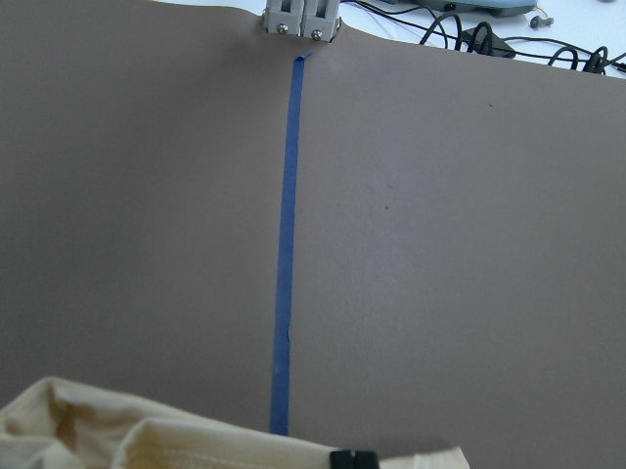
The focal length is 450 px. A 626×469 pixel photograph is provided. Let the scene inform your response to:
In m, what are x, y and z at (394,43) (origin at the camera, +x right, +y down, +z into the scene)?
(0.081, -0.192, 0.458)

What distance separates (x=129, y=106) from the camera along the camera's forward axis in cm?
35.5

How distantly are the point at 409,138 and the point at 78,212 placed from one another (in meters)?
0.261

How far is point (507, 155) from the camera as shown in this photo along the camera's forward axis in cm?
39.3

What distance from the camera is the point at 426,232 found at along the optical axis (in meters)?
0.333

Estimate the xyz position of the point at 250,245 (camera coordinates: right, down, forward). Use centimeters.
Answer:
(-4.2, 0.9, 30.3)

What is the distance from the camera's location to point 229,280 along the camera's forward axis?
0.287 meters

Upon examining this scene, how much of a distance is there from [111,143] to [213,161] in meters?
0.076

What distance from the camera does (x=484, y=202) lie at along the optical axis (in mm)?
358

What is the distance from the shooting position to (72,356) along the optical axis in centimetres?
24.7

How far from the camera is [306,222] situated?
12.64 inches

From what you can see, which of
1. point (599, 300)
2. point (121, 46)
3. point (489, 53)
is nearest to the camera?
point (599, 300)

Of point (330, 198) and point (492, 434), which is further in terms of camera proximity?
point (330, 198)

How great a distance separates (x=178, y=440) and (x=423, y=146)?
292 millimetres

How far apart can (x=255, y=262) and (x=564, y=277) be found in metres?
0.225

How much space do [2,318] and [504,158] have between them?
1.255 ft

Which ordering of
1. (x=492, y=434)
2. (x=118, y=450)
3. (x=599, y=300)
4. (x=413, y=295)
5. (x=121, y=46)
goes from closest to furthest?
(x=118, y=450) < (x=492, y=434) < (x=413, y=295) < (x=599, y=300) < (x=121, y=46)

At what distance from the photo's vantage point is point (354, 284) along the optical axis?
0.299 m

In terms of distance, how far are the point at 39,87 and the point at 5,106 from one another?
0.030 meters

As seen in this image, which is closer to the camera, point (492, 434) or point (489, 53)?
point (492, 434)

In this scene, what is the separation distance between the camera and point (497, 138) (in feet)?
1.326

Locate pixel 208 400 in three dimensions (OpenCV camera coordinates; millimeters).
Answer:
(-57, 91, 246)

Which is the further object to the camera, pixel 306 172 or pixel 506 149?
pixel 506 149
